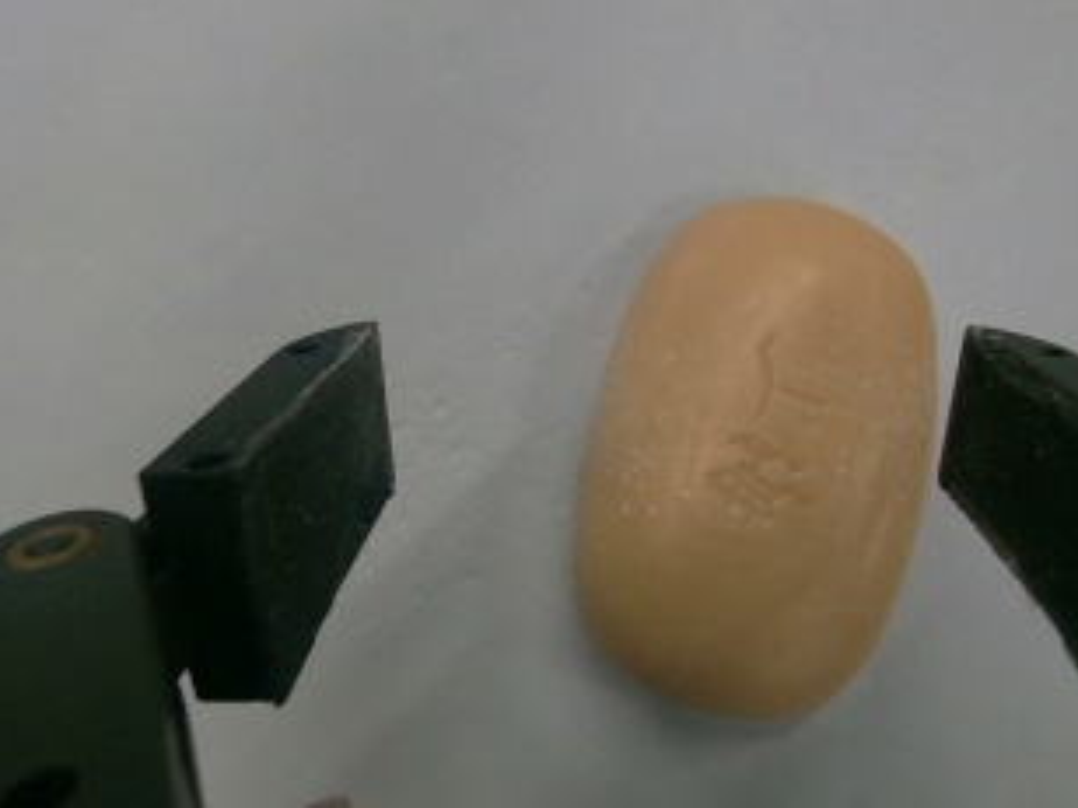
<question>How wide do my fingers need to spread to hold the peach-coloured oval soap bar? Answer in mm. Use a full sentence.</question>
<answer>For the peach-coloured oval soap bar, the width is 57 millimeters.</answer>
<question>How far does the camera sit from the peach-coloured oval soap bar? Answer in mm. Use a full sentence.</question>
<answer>In camera coordinates, the peach-coloured oval soap bar has a depth of 123 millimeters.</answer>
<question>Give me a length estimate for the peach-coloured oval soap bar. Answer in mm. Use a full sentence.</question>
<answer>Taking its longest dimension, the peach-coloured oval soap bar measures about 90 millimeters.</answer>
